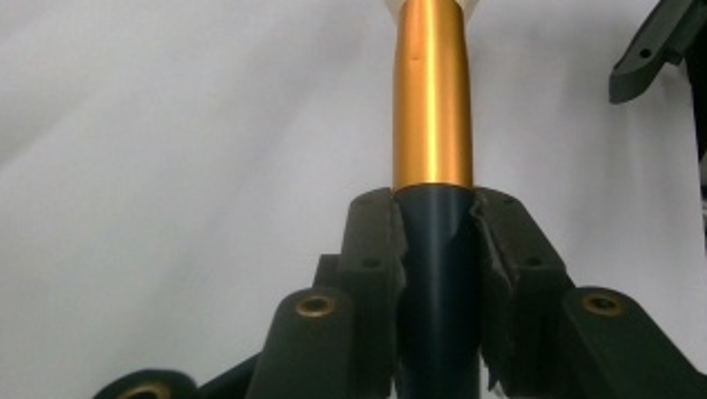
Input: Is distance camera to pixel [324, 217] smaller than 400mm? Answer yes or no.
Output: Yes.
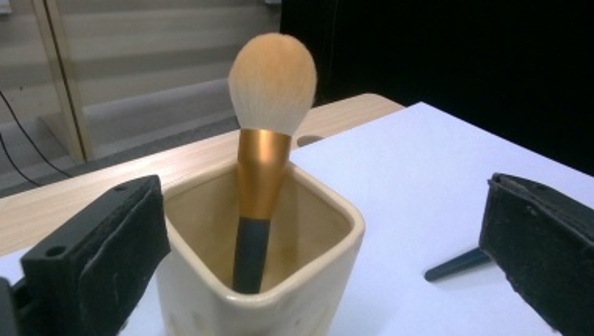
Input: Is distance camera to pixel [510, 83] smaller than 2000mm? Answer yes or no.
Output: Yes.
